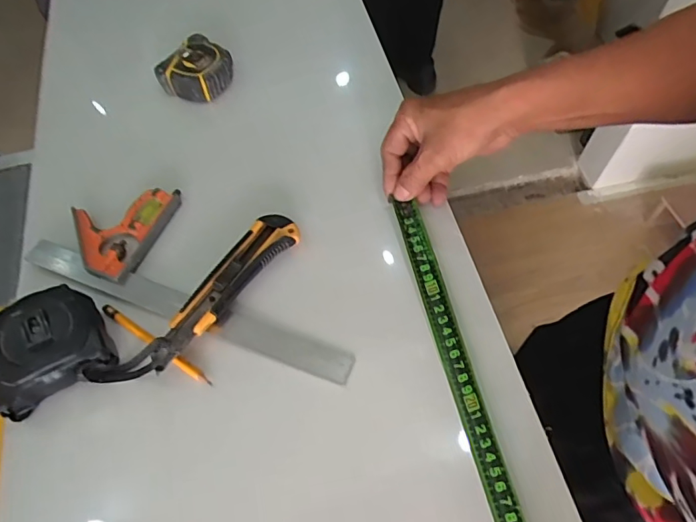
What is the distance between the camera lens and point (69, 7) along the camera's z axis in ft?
3.526

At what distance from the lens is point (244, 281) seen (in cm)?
42.7

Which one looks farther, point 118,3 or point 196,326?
point 118,3

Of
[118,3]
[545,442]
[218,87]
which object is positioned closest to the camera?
[545,442]

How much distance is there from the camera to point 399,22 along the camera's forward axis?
148.2 cm

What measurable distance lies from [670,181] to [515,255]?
637 millimetres

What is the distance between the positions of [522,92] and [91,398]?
40.4cm

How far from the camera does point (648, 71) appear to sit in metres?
0.372

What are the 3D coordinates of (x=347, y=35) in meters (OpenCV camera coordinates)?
(-0.001, -0.665, 1.502)

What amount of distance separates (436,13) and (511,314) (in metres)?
0.916

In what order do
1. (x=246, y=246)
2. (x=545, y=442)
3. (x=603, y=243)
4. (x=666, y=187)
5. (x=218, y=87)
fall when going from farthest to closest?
(x=666, y=187) → (x=603, y=243) → (x=218, y=87) → (x=246, y=246) → (x=545, y=442)

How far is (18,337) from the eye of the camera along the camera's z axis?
374 millimetres

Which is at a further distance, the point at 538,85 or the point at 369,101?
the point at 369,101

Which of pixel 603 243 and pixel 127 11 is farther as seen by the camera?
pixel 603 243

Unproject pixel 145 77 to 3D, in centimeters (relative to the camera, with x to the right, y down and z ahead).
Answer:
(-51.2, -46.5, 129.1)

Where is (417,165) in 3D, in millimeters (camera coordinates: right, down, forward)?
(59, -81, 432)

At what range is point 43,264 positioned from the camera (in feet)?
1.434

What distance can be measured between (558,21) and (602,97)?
1530 millimetres

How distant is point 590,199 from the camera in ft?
4.885

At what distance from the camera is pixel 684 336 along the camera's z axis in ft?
1.011

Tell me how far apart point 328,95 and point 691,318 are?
1.476 metres

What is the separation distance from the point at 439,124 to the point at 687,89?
0.179 m

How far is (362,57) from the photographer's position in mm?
1575
